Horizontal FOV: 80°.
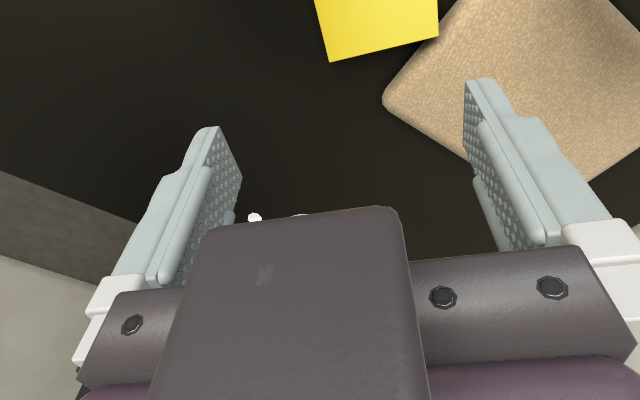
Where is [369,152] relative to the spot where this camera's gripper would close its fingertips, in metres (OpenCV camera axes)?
(0.040, -0.019, 0.217)

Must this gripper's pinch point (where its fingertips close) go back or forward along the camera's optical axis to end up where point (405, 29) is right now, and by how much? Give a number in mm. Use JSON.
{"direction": "forward", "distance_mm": 112}

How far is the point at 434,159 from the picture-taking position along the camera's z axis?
377 mm

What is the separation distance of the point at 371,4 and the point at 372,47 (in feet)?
0.095

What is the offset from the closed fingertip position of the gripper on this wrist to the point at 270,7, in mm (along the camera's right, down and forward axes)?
(-46, -117, 131)

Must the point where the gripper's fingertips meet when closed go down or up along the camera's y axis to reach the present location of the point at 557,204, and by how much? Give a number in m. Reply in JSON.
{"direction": "down", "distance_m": 0.028}

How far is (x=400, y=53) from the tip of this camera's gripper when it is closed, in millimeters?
185

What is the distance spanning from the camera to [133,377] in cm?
6.9

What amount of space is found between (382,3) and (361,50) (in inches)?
1.33

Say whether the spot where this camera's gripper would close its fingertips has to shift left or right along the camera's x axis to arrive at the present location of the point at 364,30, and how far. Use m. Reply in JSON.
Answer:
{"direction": "right", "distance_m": 0.023}

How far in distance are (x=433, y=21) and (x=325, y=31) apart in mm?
75

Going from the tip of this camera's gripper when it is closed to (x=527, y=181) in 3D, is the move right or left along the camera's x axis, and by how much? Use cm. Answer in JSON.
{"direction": "right", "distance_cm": 4.3}

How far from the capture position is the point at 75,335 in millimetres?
1923

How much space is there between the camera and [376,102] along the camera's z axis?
0.337 m

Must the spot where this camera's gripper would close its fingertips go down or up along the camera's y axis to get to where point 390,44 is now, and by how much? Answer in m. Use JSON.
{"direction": "up", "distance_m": 0.085}

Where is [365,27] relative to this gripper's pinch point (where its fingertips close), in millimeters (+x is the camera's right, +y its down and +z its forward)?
(23, -94, 112)

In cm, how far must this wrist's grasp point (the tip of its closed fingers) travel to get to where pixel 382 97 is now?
17.8

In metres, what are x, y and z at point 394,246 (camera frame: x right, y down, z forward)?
(0.010, 0.006, 0.050)

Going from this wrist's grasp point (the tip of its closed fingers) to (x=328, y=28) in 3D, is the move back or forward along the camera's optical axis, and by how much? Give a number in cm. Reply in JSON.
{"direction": "forward", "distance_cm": 11.3}

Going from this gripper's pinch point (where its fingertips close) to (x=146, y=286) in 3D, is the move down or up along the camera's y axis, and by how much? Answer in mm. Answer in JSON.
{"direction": "down", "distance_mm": 50}
